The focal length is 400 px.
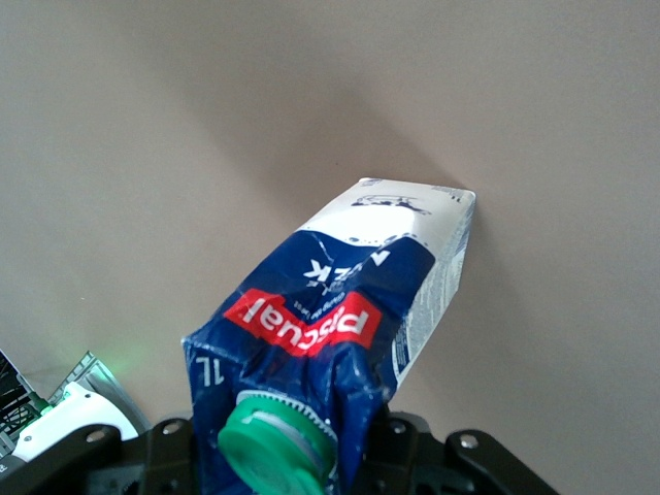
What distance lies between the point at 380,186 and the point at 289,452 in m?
0.163

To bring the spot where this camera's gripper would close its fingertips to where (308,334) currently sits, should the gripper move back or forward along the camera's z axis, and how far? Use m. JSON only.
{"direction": "back", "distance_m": 0.046}

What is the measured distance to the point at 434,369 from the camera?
0.289 meters

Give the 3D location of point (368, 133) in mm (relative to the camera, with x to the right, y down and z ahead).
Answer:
(22, -72, 249)

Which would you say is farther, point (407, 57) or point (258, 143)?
point (258, 143)

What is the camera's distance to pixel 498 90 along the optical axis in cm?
20.7

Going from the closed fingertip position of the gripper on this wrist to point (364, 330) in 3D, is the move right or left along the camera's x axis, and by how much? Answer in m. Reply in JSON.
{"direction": "right", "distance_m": 0.020}

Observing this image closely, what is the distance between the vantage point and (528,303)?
0.240m

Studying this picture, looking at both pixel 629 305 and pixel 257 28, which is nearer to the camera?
pixel 629 305

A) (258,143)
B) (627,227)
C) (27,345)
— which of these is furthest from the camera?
(27,345)

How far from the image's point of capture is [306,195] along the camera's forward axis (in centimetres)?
28.7

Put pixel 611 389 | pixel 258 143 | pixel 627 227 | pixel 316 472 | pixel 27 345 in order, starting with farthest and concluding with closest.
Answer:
pixel 27 345 > pixel 258 143 > pixel 611 389 > pixel 627 227 > pixel 316 472

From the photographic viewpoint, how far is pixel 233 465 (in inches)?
3.98

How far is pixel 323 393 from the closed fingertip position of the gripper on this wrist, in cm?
7.0

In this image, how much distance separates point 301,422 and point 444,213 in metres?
0.126

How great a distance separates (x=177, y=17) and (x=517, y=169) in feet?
0.829

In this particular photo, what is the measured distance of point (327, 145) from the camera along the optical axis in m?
0.265

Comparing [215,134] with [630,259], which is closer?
[630,259]

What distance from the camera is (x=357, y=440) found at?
9.8cm

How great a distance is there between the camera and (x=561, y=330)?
0.237 m

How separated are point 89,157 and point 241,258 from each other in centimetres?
19.1

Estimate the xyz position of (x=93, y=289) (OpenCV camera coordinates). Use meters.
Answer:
(-0.283, 0.047, 0.468)

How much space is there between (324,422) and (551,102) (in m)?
0.189

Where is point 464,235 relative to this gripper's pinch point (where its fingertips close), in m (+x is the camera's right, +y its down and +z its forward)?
(0.084, -0.067, 0.057)

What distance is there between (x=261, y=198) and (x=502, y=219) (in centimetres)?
17.3

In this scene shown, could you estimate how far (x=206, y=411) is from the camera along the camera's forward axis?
0.356 feet

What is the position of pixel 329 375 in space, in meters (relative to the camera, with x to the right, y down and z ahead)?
(-0.001, 0.032, 0.100)
